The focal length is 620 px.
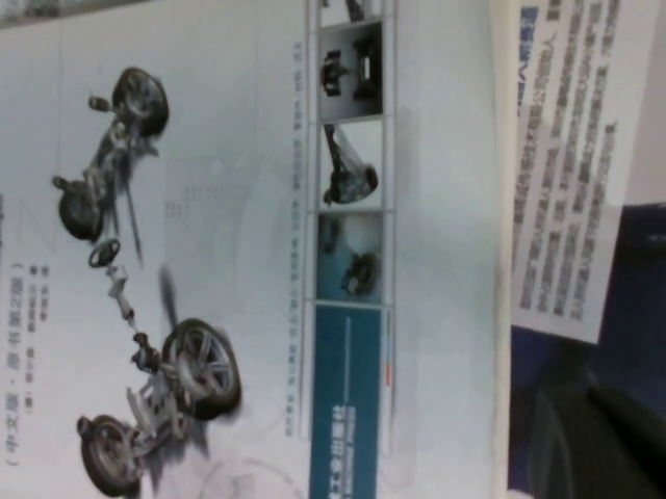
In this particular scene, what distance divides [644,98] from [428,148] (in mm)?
54

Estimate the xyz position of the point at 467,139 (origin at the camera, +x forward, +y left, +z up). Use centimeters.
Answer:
(16.0, -3.6, 3.2)

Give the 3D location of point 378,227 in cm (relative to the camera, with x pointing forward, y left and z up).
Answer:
(17.0, -1.4, 1.1)

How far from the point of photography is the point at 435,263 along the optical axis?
0.16m

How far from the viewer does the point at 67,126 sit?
9.06 inches

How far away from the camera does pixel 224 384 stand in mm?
195

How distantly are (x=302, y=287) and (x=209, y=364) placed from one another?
42mm

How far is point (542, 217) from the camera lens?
16.7cm

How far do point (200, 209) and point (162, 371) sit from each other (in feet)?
0.18

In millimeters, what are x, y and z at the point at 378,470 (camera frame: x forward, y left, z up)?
(170, -14, -55)

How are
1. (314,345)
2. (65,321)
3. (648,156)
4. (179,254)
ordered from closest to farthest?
(648,156) → (314,345) → (179,254) → (65,321)

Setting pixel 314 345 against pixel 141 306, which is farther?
pixel 141 306

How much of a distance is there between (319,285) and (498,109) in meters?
0.07

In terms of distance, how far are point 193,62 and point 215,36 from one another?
0.01 meters

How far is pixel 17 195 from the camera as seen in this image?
242 millimetres

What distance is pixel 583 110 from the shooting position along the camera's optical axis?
0.16 meters

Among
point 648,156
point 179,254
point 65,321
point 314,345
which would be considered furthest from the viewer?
point 65,321

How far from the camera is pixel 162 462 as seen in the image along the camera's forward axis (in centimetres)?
20.7

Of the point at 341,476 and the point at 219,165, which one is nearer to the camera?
the point at 341,476

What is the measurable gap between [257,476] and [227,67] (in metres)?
0.13

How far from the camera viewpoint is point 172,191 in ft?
0.68

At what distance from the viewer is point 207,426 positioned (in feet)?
0.65

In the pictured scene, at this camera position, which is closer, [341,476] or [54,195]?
[341,476]
